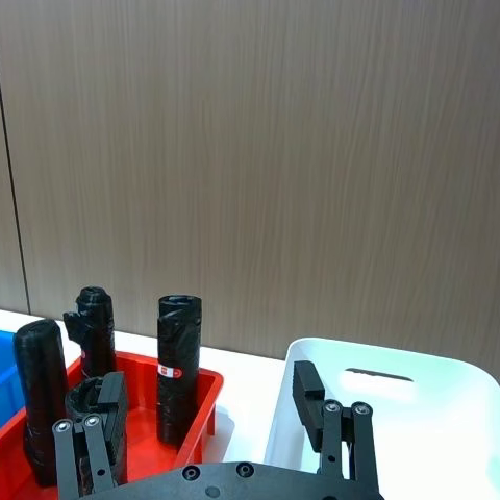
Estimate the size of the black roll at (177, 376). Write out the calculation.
Real size ≈ 16.4 cm
Edge pixels: (177, 446), (179, 296)
Apparent size = sqrt((179 - 177)^2 + (446 - 296)^2) = 150 px
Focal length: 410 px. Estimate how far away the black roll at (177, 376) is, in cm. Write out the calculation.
Depth = focal length * real size / apparent size = 410 * 16.4 / 150 = 44.8 cm
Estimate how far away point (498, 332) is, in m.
0.51
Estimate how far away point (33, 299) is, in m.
0.73
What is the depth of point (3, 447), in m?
0.37
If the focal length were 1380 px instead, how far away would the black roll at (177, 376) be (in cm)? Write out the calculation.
Depth = focal length * real size / apparent size = 1380 * 16.4 / 150 = 150.9 cm
